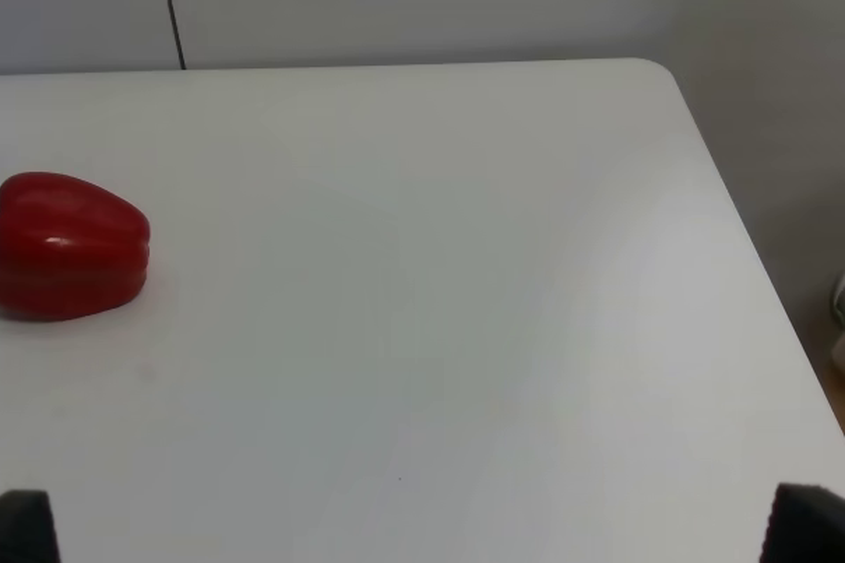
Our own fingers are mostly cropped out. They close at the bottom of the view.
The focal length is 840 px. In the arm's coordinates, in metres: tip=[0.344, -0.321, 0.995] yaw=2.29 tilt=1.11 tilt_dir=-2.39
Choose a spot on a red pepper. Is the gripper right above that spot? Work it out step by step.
Red pepper: at (64, 247)
Where the gripper would land: below the picture
Gap right in the picture ≈ -0.192 m
Gap up in the picture ≈ 0.280 m
Picture right, in the arm's axes = (cos(yaw), sin(yaw)) = (cos(2.29), sin(2.29)) = (-0.659, 0.752)
Picture up, in the arm's axes = (-sin(yaw), cos(yaw)) = (-0.752, -0.659)
Move = gap right × picture right + gap up × picture up = -0.192 × (-0.659, 0.752) + 0.280 × (-0.752, -0.659) = (-0.084, -0.329) m
Target = tip + move = (0.344, -0.321) + (-0.084, -0.329) = (0.260, -0.650) m
Distance to move = √((-0.084)² + (-0.329)²) = 0.340 m
Lined up (within 0.02 m)? 0.340 ≥ 0.02, so no
